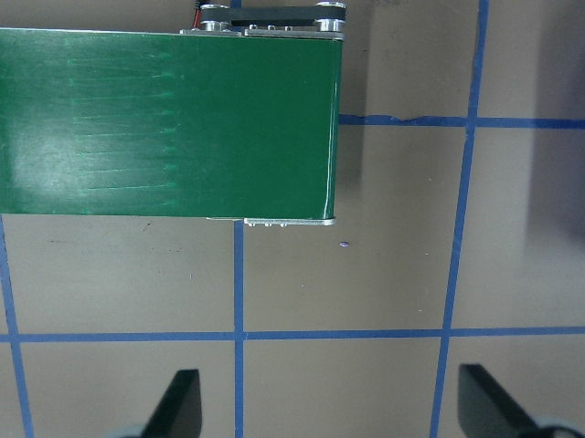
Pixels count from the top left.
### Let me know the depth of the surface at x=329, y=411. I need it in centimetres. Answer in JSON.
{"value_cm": 51.6}

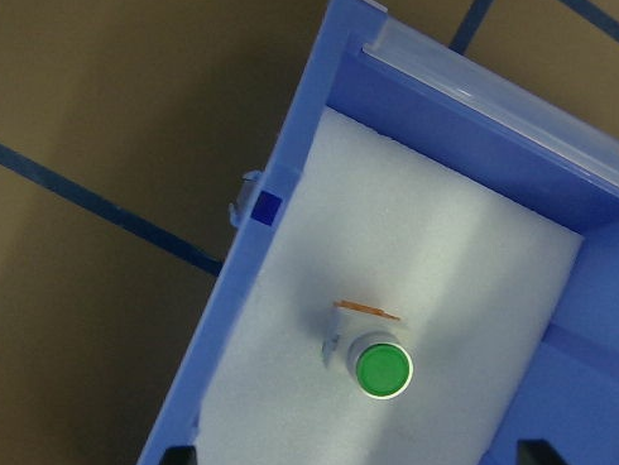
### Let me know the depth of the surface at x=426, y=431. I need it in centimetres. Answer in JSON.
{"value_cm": 34.7}

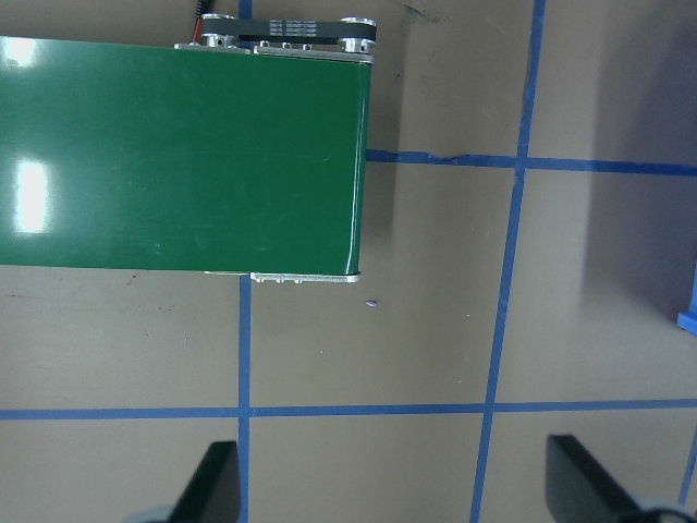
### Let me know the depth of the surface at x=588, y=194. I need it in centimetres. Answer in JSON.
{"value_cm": 46.4}

